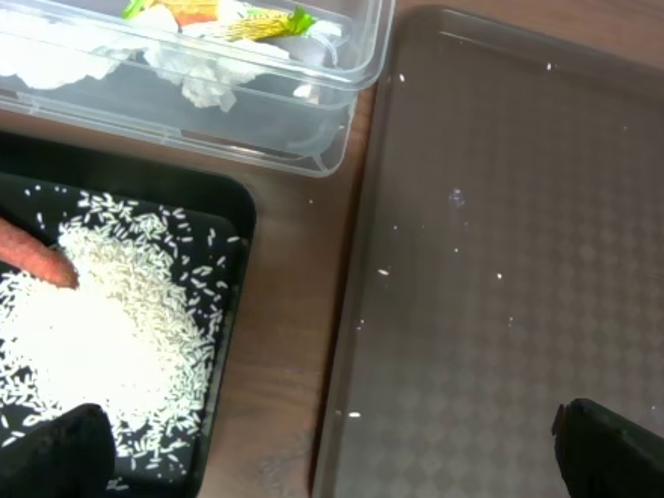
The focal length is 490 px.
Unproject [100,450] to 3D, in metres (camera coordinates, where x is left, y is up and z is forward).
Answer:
(0.045, -0.039, 0.094)

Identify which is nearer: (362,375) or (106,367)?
(106,367)

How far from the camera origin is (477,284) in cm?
33.7

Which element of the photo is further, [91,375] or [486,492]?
[486,492]

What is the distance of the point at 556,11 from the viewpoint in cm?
43.9

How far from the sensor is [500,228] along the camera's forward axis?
0.35 metres

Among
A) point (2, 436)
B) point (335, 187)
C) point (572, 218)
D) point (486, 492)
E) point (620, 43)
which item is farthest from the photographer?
point (620, 43)

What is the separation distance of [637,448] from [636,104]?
1.425ft

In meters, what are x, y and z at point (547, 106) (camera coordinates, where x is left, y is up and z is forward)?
(-0.175, 0.116, 0.399)

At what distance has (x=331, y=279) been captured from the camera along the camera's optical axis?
321mm

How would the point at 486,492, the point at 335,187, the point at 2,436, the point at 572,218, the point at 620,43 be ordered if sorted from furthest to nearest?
the point at 620,43 > the point at 572,218 > the point at 335,187 > the point at 486,492 > the point at 2,436

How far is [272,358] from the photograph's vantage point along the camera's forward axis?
29.9 centimetres

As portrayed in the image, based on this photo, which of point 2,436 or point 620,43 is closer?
point 2,436

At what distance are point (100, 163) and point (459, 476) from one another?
0.29m

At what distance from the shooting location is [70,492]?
0.08 m

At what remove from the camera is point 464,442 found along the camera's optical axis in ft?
0.99

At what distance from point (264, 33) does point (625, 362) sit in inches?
13.15

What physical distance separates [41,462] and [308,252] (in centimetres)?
25.3

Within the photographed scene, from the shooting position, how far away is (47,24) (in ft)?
0.83

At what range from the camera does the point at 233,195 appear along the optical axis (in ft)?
0.99

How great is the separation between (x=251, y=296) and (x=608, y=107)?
33.6cm

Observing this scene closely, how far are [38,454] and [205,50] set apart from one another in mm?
215

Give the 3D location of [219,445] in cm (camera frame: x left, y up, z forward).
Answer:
(6.5, -11.3, 28.0)
